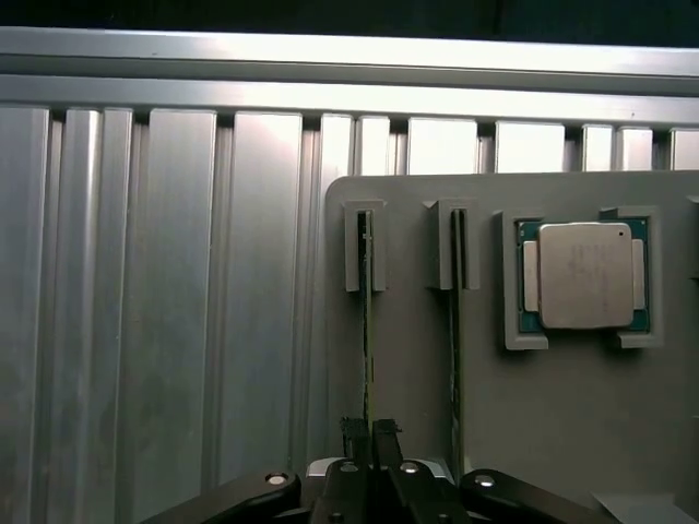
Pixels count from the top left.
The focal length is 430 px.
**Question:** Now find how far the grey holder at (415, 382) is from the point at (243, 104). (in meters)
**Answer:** Around 0.147 m, point to point.

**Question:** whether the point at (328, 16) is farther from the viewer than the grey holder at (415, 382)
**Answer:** yes

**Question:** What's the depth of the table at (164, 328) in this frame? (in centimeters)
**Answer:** Around 19.6 cm.

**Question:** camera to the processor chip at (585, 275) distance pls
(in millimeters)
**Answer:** It's about 173 mm away.

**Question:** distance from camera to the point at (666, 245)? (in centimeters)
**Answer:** I'd say 18.7 cm.

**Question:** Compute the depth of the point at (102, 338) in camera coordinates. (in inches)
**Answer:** Roughly 7.8 in from the viewpoint.

